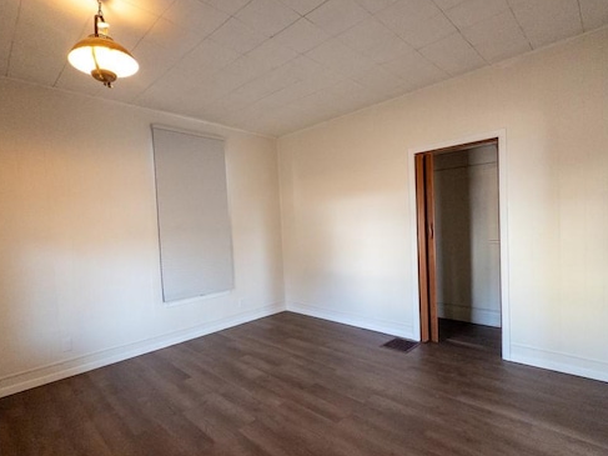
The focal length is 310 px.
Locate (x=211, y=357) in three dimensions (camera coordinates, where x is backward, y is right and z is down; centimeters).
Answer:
(-344, -105, 149)

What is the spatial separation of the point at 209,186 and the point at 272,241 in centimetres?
146

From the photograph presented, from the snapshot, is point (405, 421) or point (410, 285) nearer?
point (405, 421)

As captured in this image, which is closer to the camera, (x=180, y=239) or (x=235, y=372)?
(x=235, y=372)

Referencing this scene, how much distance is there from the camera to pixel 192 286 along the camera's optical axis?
414cm

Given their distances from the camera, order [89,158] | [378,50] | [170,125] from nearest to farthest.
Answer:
1. [378,50]
2. [89,158]
3. [170,125]

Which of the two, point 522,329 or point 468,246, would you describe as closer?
point 522,329

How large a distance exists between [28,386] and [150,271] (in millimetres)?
1520

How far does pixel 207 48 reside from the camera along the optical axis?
2618 mm

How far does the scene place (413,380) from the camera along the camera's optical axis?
9.06 feet

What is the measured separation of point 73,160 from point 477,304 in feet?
17.5

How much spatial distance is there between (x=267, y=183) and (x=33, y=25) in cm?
333

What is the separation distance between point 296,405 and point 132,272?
2473 mm

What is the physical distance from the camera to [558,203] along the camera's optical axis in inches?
109

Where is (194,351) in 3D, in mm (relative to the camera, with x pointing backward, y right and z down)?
(-3640, -1325, 1498)

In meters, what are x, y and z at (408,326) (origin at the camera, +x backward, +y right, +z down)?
(-3.76, 1.30, 1.23)

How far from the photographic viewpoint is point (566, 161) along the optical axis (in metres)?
2.72

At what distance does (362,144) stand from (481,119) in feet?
4.71

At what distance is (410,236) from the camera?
12.2ft

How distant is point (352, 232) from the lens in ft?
14.3

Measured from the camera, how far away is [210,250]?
14.3 feet

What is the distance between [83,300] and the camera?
3252 mm

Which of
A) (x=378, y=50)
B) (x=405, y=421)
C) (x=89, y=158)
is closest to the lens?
(x=405, y=421)
